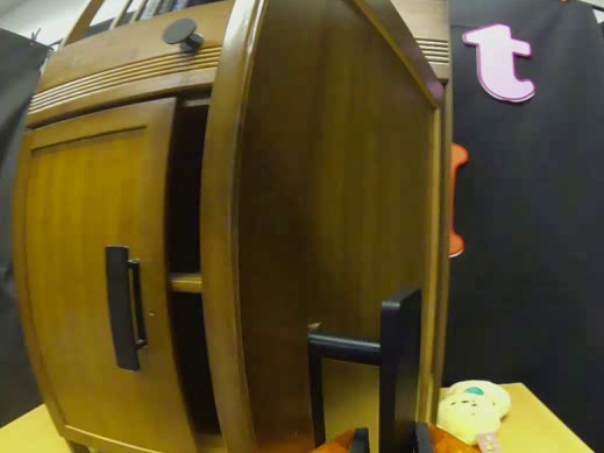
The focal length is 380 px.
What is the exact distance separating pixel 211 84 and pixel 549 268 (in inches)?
34.62

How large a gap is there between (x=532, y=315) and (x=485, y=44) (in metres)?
0.848

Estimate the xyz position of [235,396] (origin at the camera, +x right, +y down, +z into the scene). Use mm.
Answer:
(-24, 61, 108)

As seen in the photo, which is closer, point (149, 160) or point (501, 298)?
point (149, 160)

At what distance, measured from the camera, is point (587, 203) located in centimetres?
75.9

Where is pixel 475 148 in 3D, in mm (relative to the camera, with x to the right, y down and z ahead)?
(416, -232, 835)

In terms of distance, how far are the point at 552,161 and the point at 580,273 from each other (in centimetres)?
34.5

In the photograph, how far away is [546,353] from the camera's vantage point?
2.531 feet

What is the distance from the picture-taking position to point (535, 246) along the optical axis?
79.6 cm

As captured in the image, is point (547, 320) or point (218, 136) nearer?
point (218, 136)

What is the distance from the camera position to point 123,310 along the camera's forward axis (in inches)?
14.01

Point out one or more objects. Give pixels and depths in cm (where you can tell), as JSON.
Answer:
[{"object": "opened door", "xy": [324, 227]}, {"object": "small plush toy", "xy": [473, 408], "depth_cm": 54.8}]

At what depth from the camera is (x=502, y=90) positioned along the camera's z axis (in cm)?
82.4

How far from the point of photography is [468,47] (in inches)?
33.09

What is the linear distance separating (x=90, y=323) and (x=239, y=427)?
39.3 cm

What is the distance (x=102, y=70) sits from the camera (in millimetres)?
405

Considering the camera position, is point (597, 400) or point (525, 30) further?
point (525, 30)

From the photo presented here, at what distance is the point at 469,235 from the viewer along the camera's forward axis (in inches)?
32.98
